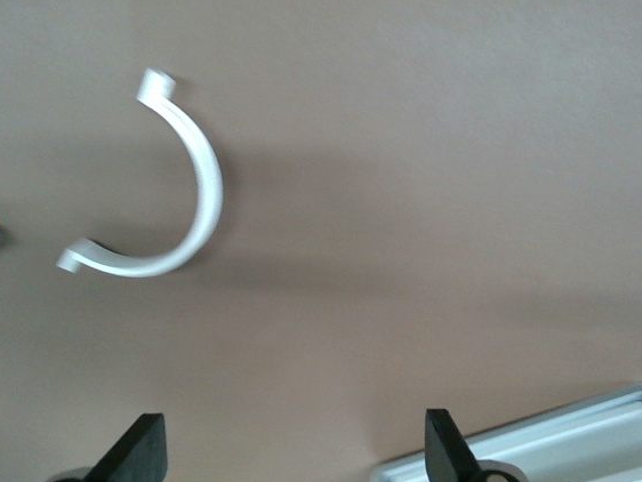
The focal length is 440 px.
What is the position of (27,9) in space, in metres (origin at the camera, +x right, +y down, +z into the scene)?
(-0.229, -0.181, 0.352)

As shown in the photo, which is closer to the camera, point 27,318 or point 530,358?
point 530,358

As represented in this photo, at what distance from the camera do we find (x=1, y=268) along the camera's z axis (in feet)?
1.392

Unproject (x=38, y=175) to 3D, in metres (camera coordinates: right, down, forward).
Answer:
(-0.250, -0.058, 0.393)

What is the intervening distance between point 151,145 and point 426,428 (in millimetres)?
325

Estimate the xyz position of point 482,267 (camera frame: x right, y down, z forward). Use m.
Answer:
(0.141, 0.023, 0.383)

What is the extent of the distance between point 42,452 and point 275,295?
342 mm

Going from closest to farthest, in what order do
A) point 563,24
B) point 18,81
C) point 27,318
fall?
point 563,24 → point 18,81 → point 27,318

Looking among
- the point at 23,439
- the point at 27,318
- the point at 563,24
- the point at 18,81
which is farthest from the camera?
the point at 23,439

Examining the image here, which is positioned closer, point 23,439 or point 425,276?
point 425,276

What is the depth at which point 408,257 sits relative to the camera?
0.386 meters

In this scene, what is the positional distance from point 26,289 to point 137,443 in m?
0.380

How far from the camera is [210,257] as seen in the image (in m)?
0.402

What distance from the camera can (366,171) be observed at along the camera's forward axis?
0.367 metres

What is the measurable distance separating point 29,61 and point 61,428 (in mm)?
373

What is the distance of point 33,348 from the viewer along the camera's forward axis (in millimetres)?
449

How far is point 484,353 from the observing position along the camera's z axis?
0.407 meters

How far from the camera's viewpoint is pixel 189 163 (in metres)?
0.378

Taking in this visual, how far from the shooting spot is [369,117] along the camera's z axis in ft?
1.162

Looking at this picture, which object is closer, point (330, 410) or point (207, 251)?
point (207, 251)

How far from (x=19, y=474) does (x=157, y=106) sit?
0.461 metres

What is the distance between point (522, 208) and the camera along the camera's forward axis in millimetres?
365

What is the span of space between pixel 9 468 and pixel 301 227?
1.485 ft
